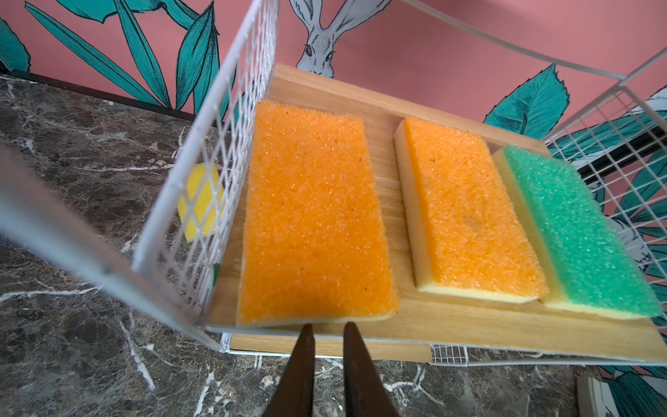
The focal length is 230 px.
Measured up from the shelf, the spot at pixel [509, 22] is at 35mm.
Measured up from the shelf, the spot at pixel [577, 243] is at 21mm.
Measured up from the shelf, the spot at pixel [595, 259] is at 21mm.
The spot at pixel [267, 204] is 19mm above the shelf.
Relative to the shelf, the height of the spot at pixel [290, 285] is 18mm.
